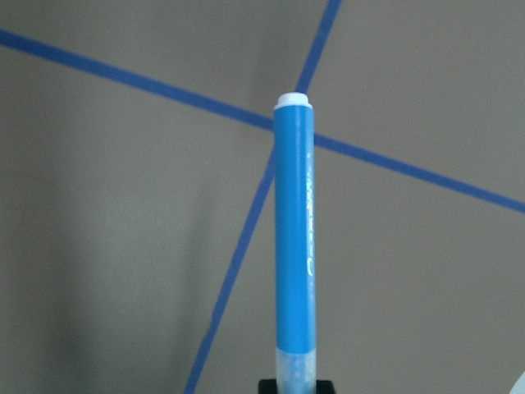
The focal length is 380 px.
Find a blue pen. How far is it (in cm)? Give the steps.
Location: (295, 238)
Edges: (275, 243), (314, 242)
Size in the image = √((314 − 275)² + (243 − 242)²) = 39 px
Physical size ≈ 1.4 cm
Depth = focal length × physical size ÷ size in the image = 380 × 1.4 ÷ 39 = 13.6 cm
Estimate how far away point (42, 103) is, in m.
0.260
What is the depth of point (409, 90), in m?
0.321
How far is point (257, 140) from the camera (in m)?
0.304
